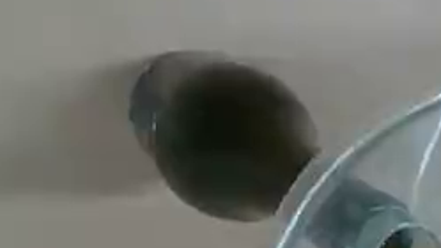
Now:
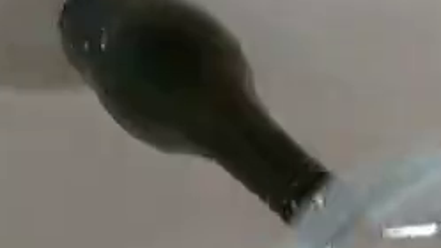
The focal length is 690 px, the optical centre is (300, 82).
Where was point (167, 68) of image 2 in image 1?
[213, 129]
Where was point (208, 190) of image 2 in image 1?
out of view
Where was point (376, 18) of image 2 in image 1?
out of view
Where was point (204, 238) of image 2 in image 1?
out of view
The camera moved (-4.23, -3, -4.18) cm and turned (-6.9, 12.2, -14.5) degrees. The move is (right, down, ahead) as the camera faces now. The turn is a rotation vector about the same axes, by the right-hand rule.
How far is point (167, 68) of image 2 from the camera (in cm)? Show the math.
In image 1: (213, 129)
Lens distortion: small
Without the rotation = (213, 129) rotated by (6.9, -12.2, 14.5) degrees = (60, 3)
Parallax in x = 60 − 167 = -107 px
Pixels from centre = 60 − 300 = -240 px
Depth = (focal length × move right − pixels from centre × move ahead) / parallax = (690 × (-4.23) − (-240) × (-4.18)) / (-107) = (-2918.7 − 1003.2) / (-107) = -3921.9 / (-107) = 36.7 cm
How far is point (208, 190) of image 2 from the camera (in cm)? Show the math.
In image 1: out of view, so can't triangulate
Depth by eye ≈ 59.5 cm
